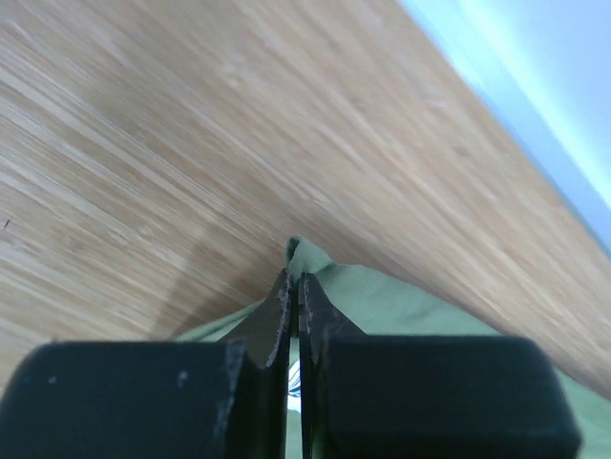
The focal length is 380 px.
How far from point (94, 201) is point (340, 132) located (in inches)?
4.75

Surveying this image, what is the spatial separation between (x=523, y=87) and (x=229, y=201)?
0.201 meters

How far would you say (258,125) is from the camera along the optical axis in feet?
0.588

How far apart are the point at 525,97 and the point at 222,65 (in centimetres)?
19.6

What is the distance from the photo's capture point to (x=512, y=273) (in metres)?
0.257

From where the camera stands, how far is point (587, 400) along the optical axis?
0.312 m

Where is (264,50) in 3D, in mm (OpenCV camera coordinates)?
(-19, -84, 173)

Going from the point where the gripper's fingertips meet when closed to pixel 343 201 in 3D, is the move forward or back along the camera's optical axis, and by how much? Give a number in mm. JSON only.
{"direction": "forward", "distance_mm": 53}

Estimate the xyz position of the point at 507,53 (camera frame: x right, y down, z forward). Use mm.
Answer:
(121, -107, 223)

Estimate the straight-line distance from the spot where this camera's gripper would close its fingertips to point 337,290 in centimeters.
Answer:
7.3

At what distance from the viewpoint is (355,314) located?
227mm

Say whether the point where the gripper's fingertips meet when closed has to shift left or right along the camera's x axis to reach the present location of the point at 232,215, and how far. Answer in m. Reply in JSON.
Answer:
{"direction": "left", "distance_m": 0.033}

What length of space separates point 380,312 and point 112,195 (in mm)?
163

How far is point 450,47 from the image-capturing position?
0.206m

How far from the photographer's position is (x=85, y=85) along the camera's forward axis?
0.500ft

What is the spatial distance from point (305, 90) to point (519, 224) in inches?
6.73

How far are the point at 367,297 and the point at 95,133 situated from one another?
0.542 feet

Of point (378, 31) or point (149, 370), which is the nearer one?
point (149, 370)

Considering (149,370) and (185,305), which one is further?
(185,305)

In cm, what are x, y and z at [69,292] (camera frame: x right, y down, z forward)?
(-10.7, 2.7, 16.7)

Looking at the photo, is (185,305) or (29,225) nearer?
(29,225)

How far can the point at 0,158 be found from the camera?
0.486 feet

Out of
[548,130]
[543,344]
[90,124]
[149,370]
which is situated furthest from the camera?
[543,344]

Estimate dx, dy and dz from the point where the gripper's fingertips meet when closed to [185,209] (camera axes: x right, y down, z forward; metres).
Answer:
(-0.053, -0.028, 0.027)

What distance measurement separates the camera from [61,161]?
0.510 feet

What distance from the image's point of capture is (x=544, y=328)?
28.1cm

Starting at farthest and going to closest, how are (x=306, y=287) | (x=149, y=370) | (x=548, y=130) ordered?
(x=548, y=130) > (x=306, y=287) > (x=149, y=370)
